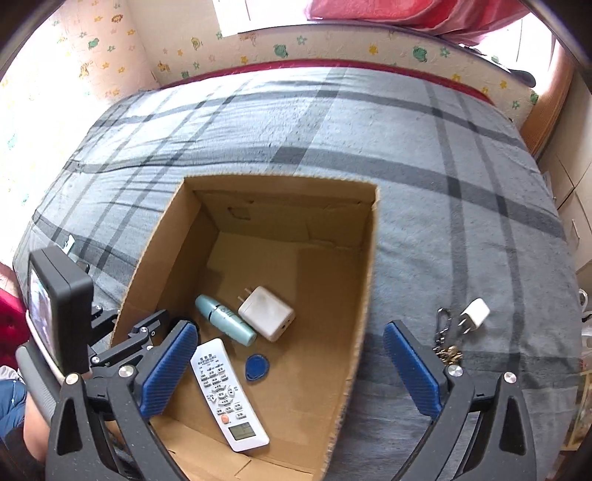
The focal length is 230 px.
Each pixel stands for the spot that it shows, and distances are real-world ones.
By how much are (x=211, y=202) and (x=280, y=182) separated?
0.108 meters

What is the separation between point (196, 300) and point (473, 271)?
0.374 metres

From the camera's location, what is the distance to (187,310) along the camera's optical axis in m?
0.274

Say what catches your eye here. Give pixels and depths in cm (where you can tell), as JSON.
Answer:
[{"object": "white remote", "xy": [227, 394], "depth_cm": 20.6}, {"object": "blanket", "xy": [425, 155], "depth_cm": 35.7}, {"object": "large white charger", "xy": [267, 312], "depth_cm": 23.5}, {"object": "small white plug adapter", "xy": [475, 314], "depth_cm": 20.2}, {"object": "chain", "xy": [449, 354]}, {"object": "blue fob", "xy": [256, 366], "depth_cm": 23.2}]

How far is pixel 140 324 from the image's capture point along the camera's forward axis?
0.602 feet

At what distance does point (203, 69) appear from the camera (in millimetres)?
988

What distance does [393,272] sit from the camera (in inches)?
10.44

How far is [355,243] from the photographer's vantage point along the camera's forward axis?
27.0 cm

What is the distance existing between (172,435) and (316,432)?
167mm

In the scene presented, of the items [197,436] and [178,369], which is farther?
[197,436]

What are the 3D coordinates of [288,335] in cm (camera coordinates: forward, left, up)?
(24.8, 0.4, -8.9)

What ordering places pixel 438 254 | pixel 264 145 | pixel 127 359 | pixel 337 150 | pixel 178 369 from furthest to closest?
pixel 264 145, pixel 337 150, pixel 438 254, pixel 127 359, pixel 178 369

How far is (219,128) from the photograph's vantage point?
19.95 inches

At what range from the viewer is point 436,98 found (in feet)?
1.482

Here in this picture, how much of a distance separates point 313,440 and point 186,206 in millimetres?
302

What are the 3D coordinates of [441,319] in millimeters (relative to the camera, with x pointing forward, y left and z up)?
(227, -182, -77)

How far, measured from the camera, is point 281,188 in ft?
0.713

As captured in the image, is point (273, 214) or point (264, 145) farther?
point (264, 145)
